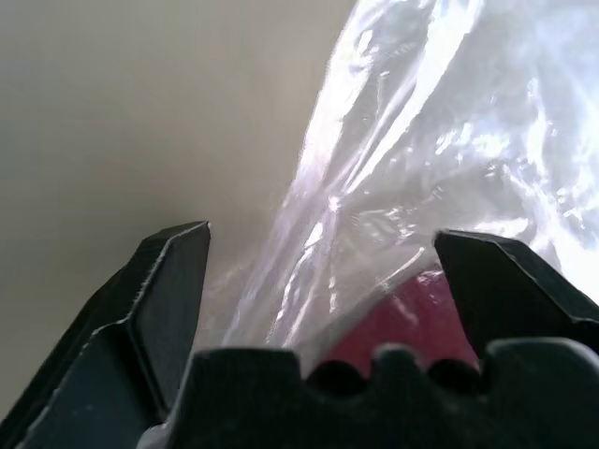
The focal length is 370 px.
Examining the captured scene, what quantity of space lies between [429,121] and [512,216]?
0.051 metres

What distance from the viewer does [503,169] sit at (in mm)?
147

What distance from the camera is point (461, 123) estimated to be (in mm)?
140

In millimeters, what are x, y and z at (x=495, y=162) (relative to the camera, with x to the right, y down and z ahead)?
(80, -25, 146)

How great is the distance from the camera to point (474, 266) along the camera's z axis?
0.267ft

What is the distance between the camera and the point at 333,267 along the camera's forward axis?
0.400ft

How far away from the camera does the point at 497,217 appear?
140 mm

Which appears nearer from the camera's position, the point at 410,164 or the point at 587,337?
the point at 587,337

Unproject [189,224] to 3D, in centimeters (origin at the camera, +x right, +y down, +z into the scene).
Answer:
(-2.7, 0.0, 9.4)

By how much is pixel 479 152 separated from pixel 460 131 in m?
0.013

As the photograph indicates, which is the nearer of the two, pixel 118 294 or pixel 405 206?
pixel 118 294

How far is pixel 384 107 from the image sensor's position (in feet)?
0.433

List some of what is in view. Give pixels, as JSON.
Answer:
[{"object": "red cap", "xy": [411, 322]}]

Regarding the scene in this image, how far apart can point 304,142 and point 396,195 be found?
1.48 inches

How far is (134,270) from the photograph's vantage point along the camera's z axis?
0.068 m

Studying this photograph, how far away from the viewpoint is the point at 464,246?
0.282ft

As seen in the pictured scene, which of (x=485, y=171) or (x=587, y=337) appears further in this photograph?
(x=485, y=171)

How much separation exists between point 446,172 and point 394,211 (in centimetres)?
2.9
